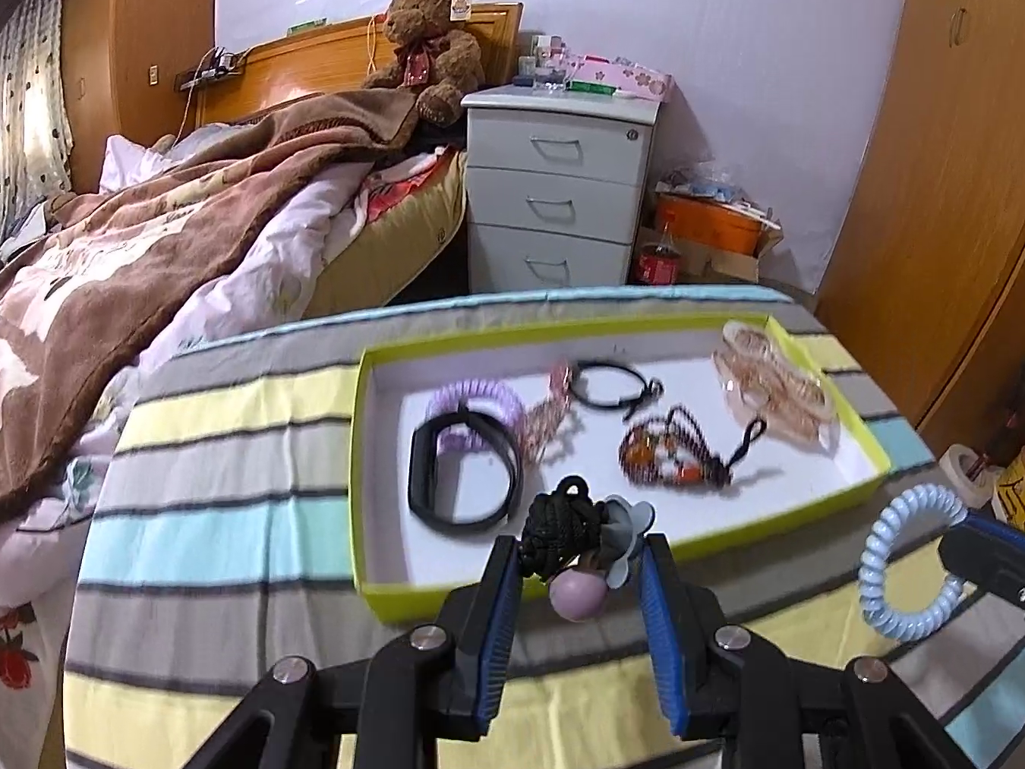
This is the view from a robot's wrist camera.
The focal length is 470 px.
Which of the striped bed sheet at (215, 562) and the purple ball is at the greater distance from the camera? striped bed sheet
How wide should I open the fingers to get around the purple ball (millimetres)? Just the number. 14
